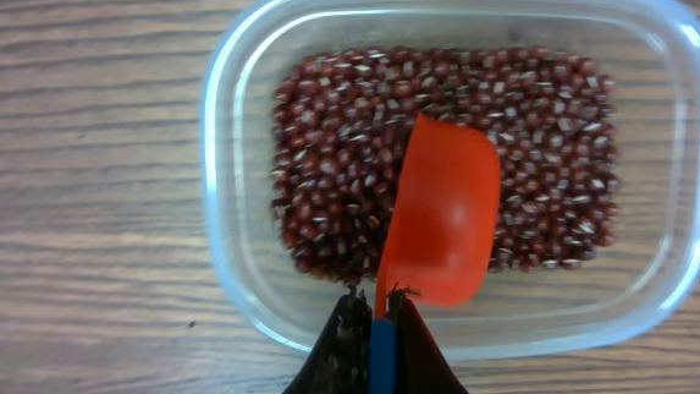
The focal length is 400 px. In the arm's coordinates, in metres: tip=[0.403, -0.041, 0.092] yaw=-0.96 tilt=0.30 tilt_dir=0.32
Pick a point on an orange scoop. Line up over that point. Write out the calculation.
Orange scoop: pixel (441, 233)
Where the gripper would land: (374, 238)
Offset right in the picture ≈ 0.019 m
Offset up in the picture ≈ 0.011 m
Picture right, in the arm's axes = (cos(yaw), sin(yaw)) = (cos(-0.96), sin(-0.96)) = (0.574, -0.819)
Picture up, in the arm's axes = (-sin(yaw), cos(yaw)) = (0.819, 0.574)
Move = offset right × picture right + offset up × picture up = 0.019 × (0.574, -0.819) + 0.011 × (0.819, 0.574) = (0.020, -0.009) m
Goal = tip + move = (0.403, -0.041) + (0.020, -0.009) = (0.423, -0.050) m
Distance to move = √(0.020² + (-0.009)²) = 0.022 m
Lined up to begin with (within 0.02 m)? 0.022 ≥ 0.02, so no
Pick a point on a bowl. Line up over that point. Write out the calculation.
Bowl: pixel (437, 4)
Where the gripper would land: (374, 238)
Offset right in the picture ≈ 0.031 m
Offset up in the picture ≈ 0.098 m
Picture right, in the arm's axes = (cos(yaw), sin(yaw)) = (cos(-0.96), sin(-0.96)) = (0.574, -0.819)
Picture up, in the arm's axes = (-sin(yaw), cos(yaw)) = (0.819, 0.574)
Move = offset right × picture right + offset up × picture up = 0.031 × (0.574, -0.819) + 0.098 × (0.819, 0.574) = (0.098, 0.031) m
Goal = tip + move = (0.403, -0.041) + (0.098, 0.031) = (0.501, -0.010) m
Distance to move = √(0.098² + 0.031²) = 0.103 m
Lined up to begin with (within 0.02 m)? 0.103 ≥ 0.02, so no
